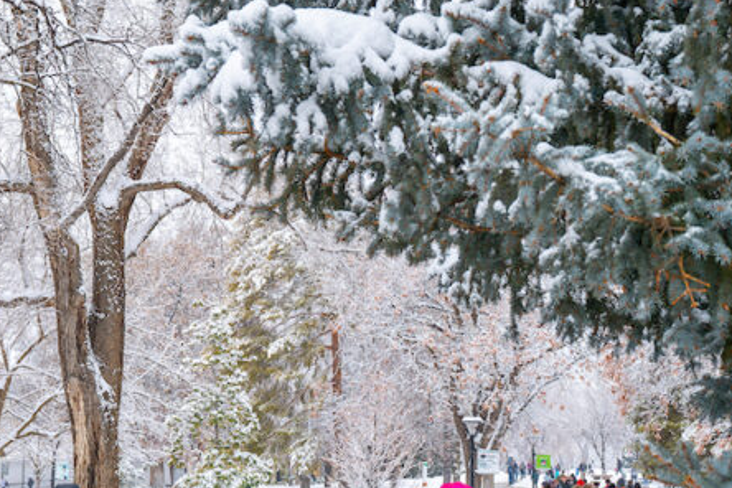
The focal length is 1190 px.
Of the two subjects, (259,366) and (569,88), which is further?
(259,366)

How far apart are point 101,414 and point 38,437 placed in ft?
62.2

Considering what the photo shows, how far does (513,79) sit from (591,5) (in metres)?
1.12

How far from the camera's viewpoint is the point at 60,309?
48.2 feet

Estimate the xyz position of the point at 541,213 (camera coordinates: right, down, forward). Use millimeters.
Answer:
(692, -122, 4692)

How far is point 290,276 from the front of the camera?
39.2 meters

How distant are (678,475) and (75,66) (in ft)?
28.5

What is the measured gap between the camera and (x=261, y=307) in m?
39.3

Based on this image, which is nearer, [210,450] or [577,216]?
[577,216]

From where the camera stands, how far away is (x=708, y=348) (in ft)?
15.8

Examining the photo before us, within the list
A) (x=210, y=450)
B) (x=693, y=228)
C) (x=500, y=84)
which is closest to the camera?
(x=693, y=228)

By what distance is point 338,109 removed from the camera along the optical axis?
598 centimetres

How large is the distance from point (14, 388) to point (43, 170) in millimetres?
16643

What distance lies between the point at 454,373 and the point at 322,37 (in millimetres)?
27210

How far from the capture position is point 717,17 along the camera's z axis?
4798 mm

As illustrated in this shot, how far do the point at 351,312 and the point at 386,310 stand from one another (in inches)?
39.3

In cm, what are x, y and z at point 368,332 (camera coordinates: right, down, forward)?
(7, 240, 3305)

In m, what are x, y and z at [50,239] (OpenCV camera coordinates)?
(-3.71, -0.06, 14.09)

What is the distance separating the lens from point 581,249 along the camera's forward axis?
4.84 metres

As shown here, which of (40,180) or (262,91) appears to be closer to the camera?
(262,91)

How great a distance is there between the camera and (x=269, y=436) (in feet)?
128

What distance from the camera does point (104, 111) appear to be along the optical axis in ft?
47.5

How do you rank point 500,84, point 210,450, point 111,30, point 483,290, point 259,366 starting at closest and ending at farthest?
point 500,84 < point 483,290 < point 111,30 < point 210,450 < point 259,366
